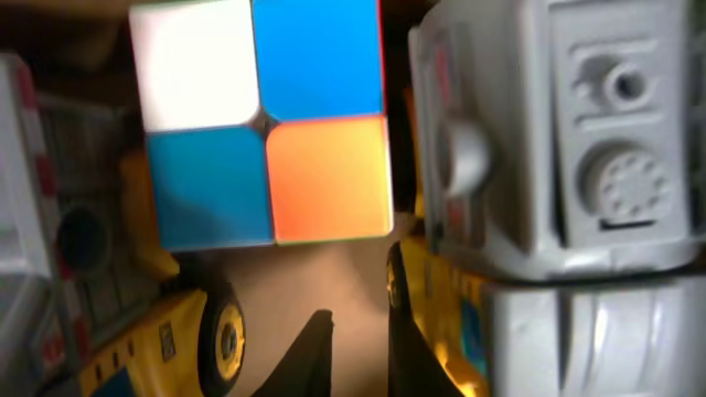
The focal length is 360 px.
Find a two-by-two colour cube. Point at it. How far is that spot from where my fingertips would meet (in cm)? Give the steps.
Where the fingertips would meet: pixel (349, 328), depth ≈ 9.5 cm
Two-by-two colour cube: pixel (260, 70), depth ≈ 7.1 cm
Ahead = object depth - fingertip depth = 7.1 - 9.5 = -2.4 cm
Right of the fingertips ≈ -1.8 cm
Down from the fingertips ≈ -6.0 cm
Straight-line distance = √(ahead² + right² + down²) = √((-2.4)² + (-1.8)² + (-6.0)²) = 6.7 cm
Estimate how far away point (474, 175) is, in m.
0.06
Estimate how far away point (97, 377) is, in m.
0.07
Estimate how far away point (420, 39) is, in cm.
7.0
